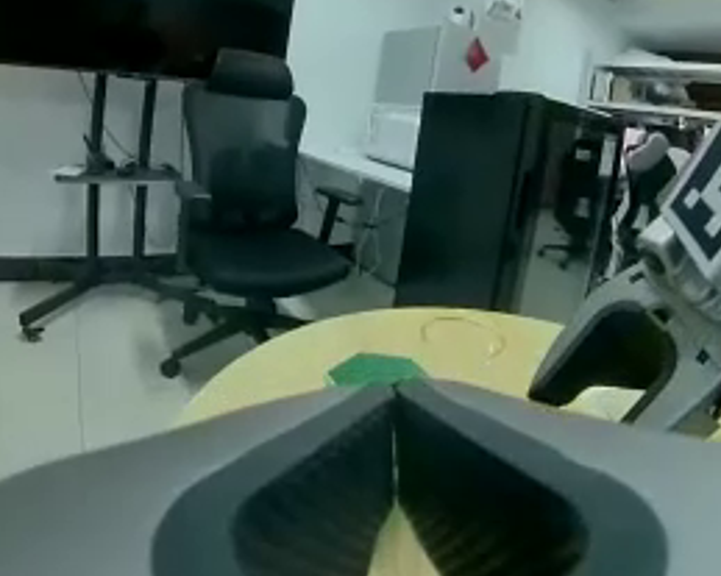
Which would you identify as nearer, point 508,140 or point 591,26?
point 508,140

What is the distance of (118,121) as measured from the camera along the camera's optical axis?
248.0 centimetres

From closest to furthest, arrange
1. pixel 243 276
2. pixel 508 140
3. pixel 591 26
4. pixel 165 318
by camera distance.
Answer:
pixel 508 140
pixel 243 276
pixel 165 318
pixel 591 26

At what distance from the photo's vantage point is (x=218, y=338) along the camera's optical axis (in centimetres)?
218.9

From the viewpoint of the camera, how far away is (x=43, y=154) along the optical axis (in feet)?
7.884

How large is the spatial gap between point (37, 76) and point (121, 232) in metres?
1.206

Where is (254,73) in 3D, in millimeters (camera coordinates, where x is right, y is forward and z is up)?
(-609, 2080, 1147)

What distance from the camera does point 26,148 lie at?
2332mm

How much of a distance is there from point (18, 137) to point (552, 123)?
3114mm

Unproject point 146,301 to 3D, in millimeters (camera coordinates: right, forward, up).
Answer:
(-1379, 2664, -135)

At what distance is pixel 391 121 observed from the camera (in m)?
2.469

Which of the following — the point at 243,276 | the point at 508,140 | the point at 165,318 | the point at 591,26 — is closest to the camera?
the point at 508,140

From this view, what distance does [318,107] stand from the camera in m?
3.368

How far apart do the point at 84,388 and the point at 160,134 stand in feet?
5.501

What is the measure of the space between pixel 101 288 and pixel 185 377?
111.0cm

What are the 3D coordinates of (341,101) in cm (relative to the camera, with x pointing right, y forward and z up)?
(-19.5, 346.1, 163.1)

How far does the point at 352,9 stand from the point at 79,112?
2390 mm

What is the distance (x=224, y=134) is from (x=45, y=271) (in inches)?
67.78

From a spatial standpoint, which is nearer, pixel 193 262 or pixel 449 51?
pixel 193 262

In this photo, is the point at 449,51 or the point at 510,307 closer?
the point at 510,307

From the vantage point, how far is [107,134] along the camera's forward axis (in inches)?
97.27

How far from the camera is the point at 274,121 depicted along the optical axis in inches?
87.42

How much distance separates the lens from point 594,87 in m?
5.409
